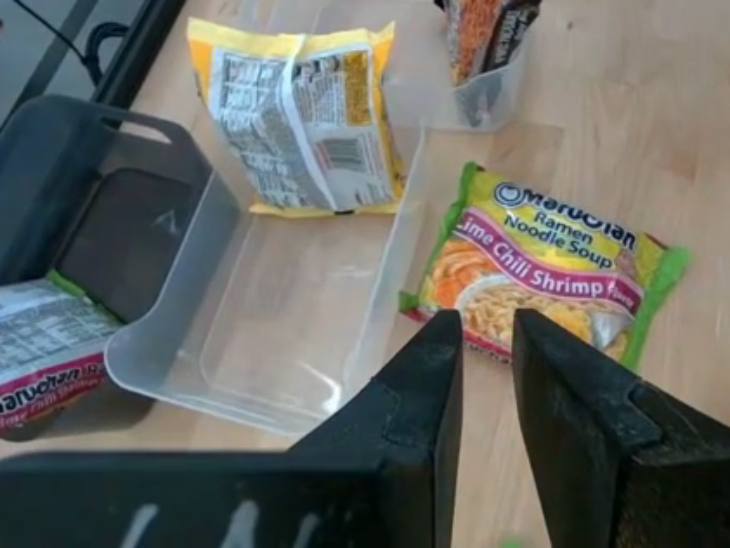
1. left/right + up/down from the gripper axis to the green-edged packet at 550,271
right: 5.3 cm, then down: 7.4 cm
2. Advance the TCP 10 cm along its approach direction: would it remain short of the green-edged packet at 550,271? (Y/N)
Y
